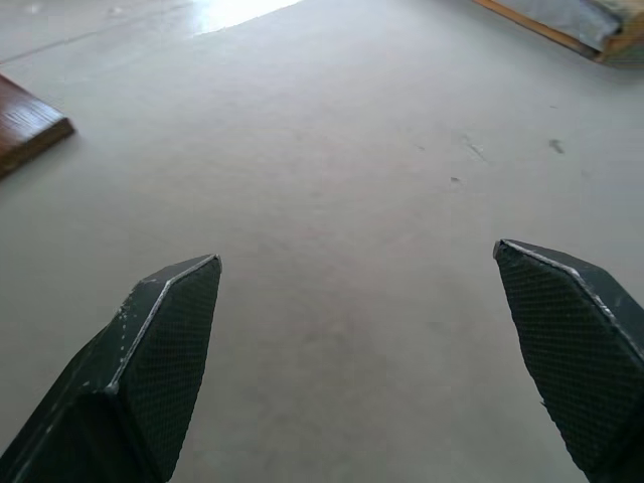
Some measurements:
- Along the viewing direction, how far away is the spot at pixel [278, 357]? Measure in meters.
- 0.113 meters.
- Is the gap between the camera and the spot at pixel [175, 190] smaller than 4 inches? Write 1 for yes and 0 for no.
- 0
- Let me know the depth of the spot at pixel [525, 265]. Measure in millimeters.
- 86 millimeters.
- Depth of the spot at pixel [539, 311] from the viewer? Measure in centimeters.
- 8.1 centimeters.
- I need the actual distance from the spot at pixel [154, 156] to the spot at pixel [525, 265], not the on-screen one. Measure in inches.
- 5.6 inches.
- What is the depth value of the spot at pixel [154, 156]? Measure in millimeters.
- 163 millimeters.
